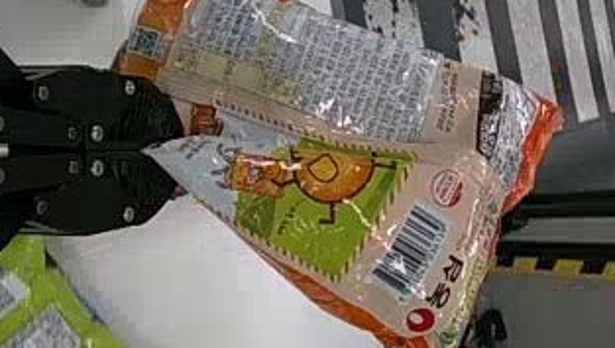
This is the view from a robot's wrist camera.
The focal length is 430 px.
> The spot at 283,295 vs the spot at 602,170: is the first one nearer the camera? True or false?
true
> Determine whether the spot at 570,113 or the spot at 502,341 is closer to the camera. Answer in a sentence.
Weighing the spot at 570,113 against the spot at 502,341 for camera distance, the nearer is the spot at 502,341.
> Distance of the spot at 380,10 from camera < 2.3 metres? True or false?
true
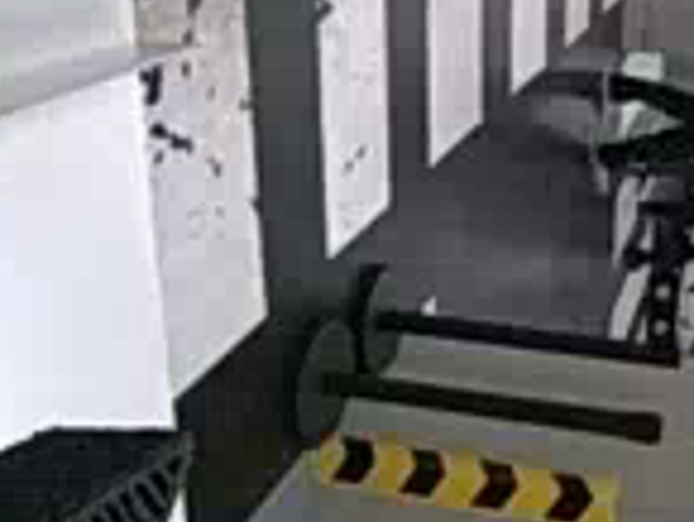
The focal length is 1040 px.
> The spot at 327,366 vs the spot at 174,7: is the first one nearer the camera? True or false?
false
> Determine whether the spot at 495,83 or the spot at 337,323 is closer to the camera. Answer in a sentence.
Weighing the spot at 495,83 against the spot at 337,323 for camera distance, the nearer is the spot at 337,323.
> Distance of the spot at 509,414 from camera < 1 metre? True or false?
false
